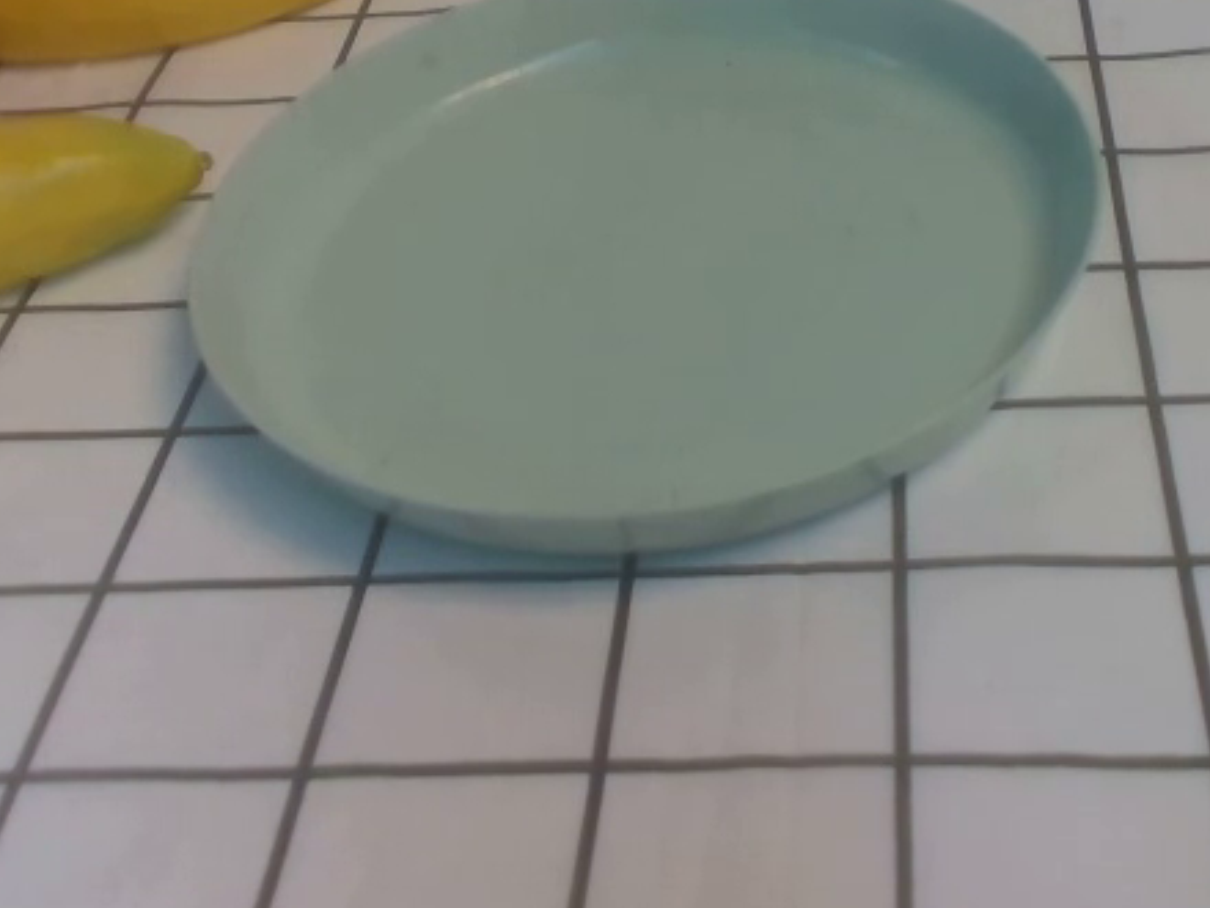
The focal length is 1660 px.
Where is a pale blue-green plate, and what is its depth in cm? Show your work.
Location: (642, 257)
Edges: (198, 338), (1094, 180)
Apparent size = sqrt((1094 - 198)^2 + (338 - 180)^2) = 910 px
True size: about 18.8 cm
Distance from the camera = focal length * true size / apparent size = 1660 * 18.8 / 910 = 34.3 cm
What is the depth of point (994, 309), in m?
0.344
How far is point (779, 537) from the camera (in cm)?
30.5
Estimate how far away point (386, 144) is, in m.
0.408
